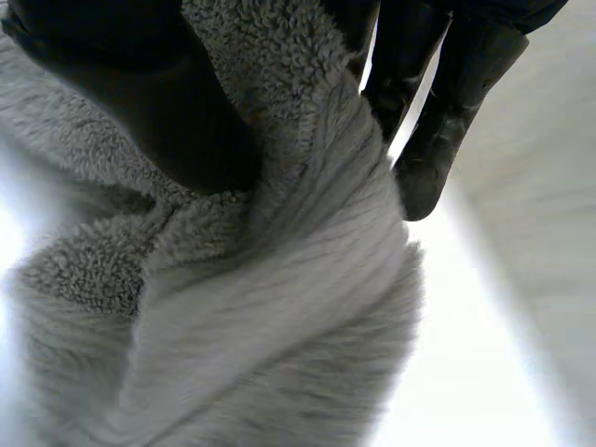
which of the spot at [524, 387] and the spot at [458, 393] does the camera see from farther away That would be the spot at [524, 387].
How far from the camera would you say the spot at [549, 424] is? The depth is 51.2 centimetres.
How far do you reckon the spot at [458, 393] is from the spot at [507, 272]? I'd say 23.9 centimetres.
Estimate depth: the spot at [507, 272]. Somewhere near 56.3 centimetres.
Looking at this photo, what's the depth of the spot at [479, 306]? Looks like 58.1 centimetres.
